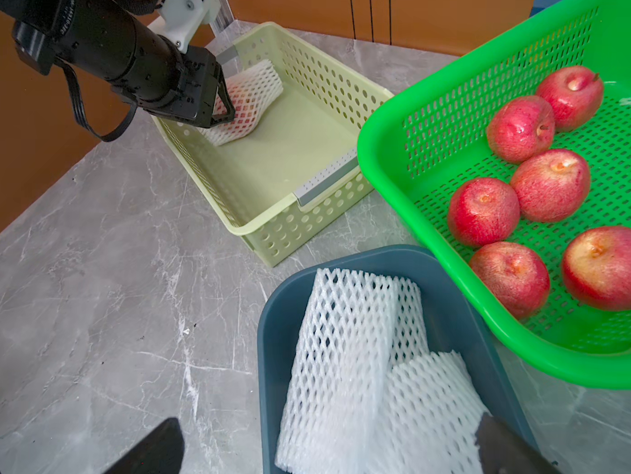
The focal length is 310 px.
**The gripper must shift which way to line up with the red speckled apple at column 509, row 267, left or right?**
Right.

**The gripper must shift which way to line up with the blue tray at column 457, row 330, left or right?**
Right.

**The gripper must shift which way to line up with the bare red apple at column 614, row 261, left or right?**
Right.

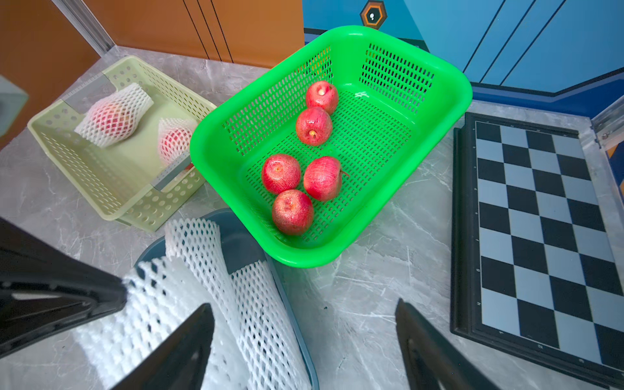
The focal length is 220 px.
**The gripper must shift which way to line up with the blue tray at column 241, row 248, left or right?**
Left.

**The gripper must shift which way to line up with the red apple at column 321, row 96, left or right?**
Right.

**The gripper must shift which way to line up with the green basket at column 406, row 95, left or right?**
Right.

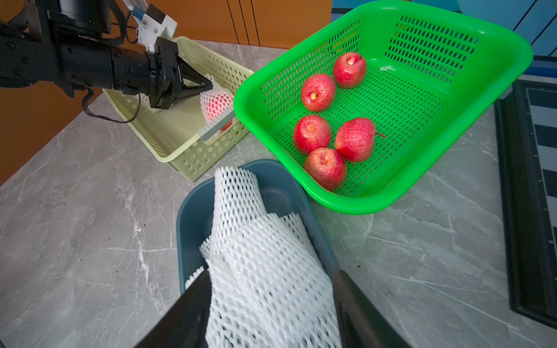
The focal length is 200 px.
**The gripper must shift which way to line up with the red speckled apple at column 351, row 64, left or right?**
Right.

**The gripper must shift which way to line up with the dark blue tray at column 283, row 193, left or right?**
Right.

